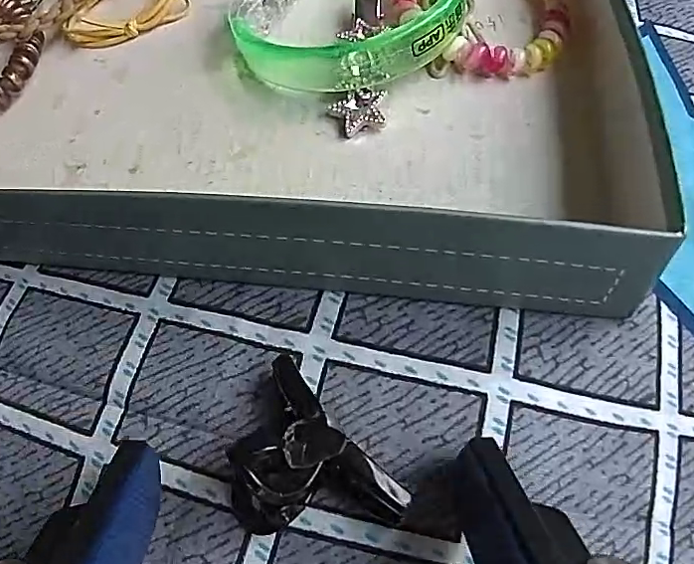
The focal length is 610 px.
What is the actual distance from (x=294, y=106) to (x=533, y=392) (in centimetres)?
10.6

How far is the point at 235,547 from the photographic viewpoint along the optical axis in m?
0.118

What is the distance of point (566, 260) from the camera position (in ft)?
0.398

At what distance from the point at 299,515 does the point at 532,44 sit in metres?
0.151

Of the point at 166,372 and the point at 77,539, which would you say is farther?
the point at 166,372

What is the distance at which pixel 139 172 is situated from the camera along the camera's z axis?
0.552ft

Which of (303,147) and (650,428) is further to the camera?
(303,147)

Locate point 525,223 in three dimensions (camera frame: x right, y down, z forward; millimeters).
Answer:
(34, -11, 113)

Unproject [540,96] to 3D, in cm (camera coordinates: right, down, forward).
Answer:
(6.0, -5.7, 17.7)

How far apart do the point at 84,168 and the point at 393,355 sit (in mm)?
108

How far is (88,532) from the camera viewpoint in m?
0.081

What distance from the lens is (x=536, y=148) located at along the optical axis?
0.546 ft

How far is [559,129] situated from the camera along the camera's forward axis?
17.0cm

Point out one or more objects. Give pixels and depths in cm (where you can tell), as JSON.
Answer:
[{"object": "black hair clip", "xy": [296, 467], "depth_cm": 11.2}, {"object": "star charm", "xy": [358, 111], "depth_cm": 16.8}, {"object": "grey-green tray", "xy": [221, 241], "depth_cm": 13.3}, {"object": "pink-and-yellow bead bracelet", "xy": [520, 28]}, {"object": "green bangle", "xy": [350, 28]}, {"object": "yellow cord", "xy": [127, 14]}]

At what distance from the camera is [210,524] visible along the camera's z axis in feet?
0.396

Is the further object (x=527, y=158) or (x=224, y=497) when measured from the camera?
(x=527, y=158)

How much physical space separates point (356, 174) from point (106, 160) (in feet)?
0.247

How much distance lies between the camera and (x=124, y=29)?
19.8 cm
